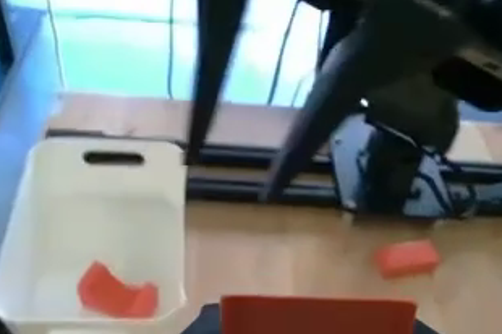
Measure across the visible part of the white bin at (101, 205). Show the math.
True size ≈ 14.8 cm
Opposite edges: (0, 251), (183, 251)
Size in pixels = 183 - 0 = 183 px
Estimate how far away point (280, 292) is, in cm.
51.3
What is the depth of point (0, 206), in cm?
157.4
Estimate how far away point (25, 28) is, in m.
2.27
